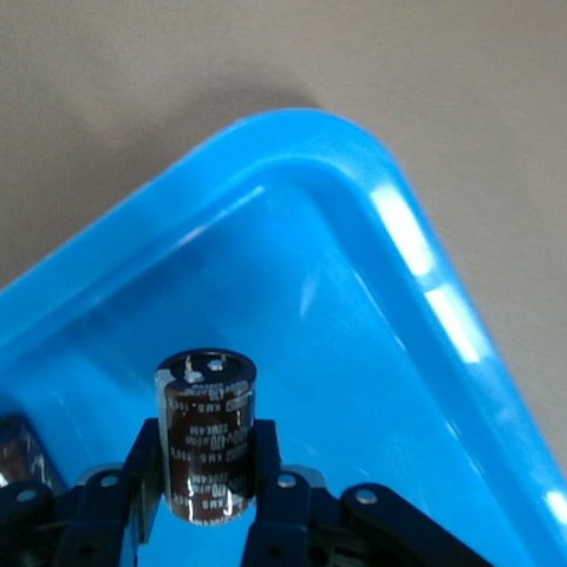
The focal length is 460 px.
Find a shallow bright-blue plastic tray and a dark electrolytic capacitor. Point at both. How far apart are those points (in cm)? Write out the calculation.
Shallow bright-blue plastic tray: pixel (282, 247), depth: about 16.1 cm
Dark electrolytic capacitor: pixel (206, 384), depth: about 12.6 cm
Offset in the image plane: about 4.8 cm
Depth offset = 16.1 - 12.6 = 3.5 cm
Distance = sqrt(offset in the image plane^2 + depth offset^2) = sqrt(4.8^2 + 3.5^2) = 5.9 cm
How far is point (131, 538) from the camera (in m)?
0.108
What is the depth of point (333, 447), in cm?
19.4
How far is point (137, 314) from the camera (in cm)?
17.1
